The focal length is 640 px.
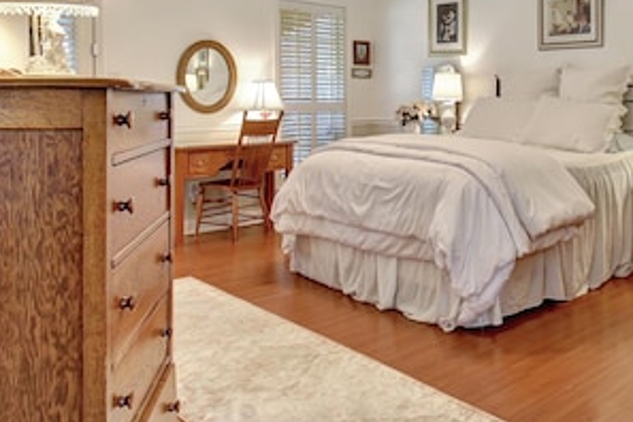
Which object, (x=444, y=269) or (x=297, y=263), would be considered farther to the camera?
(x=297, y=263)

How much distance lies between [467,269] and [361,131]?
13.5 feet

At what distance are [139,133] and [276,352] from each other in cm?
183

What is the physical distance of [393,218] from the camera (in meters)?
3.53

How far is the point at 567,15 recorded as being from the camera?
4888mm

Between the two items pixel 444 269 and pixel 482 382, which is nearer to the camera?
pixel 482 382

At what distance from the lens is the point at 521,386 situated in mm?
2640

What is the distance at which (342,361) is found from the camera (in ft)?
9.93

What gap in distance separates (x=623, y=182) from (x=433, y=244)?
1.62 m

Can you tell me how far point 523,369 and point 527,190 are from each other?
3.13 ft

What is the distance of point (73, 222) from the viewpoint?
1.37 meters

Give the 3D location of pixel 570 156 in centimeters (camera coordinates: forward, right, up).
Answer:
(403, 168, 35)

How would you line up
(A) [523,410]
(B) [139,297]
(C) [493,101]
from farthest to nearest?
(C) [493,101]
(A) [523,410]
(B) [139,297]

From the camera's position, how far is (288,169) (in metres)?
5.98

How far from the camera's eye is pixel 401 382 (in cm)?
276

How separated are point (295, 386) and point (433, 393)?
57 centimetres

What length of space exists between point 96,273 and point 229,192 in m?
4.41

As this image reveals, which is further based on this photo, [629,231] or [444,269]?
[629,231]

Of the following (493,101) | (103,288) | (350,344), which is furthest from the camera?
(493,101)

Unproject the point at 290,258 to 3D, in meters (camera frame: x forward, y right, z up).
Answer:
(4.63, -0.14, -0.31)

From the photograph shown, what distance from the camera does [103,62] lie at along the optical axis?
5.44 m

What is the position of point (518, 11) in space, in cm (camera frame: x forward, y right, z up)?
(532, 178, 176)

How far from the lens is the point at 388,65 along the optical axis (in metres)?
6.82
